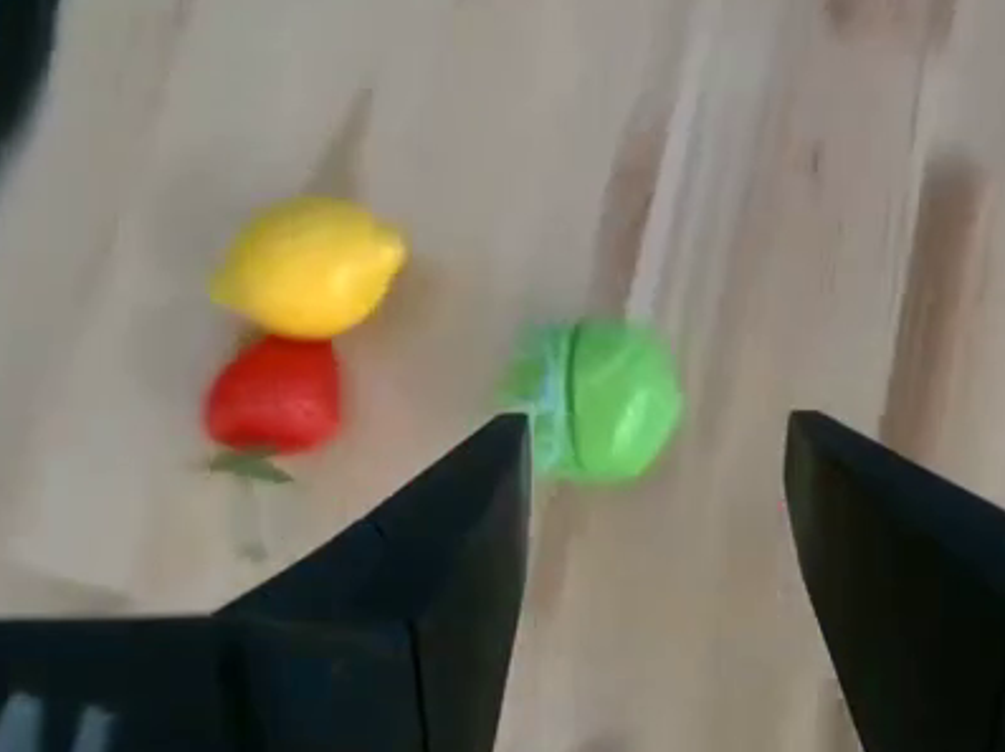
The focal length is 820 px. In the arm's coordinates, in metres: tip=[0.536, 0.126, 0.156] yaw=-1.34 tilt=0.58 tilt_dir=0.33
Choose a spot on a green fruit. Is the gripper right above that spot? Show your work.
Green fruit: at (598, 398)
Spot straight below the gripper: (654, 473)
Offset right in the picture ≈ -0.016 m
Offset up in the picture ≈ 0.019 m
Picture right, in the arm's axes = (cos(yaw), sin(yaw)) = (cos(-1.34), sin(-1.34)) = (0.229, -0.973)
Picture up, in the arm's axes = (-sin(yaw), cos(yaw)) = (0.973, 0.229)
Move = offset right × picture right + offset up × picture up = -0.016 × (0.229, -0.973) + 0.019 × (0.973, 0.229) = (0.015, 0.020) m
New position = tip + move = (0.536, 0.126) + (0.015, 0.020) = (0.551, 0.146) m
Distance to move = √(0.015² + 0.020²) = 0.025 m
Lined up (within 0.02 m)? 0.025 ≥ 0.02, so no
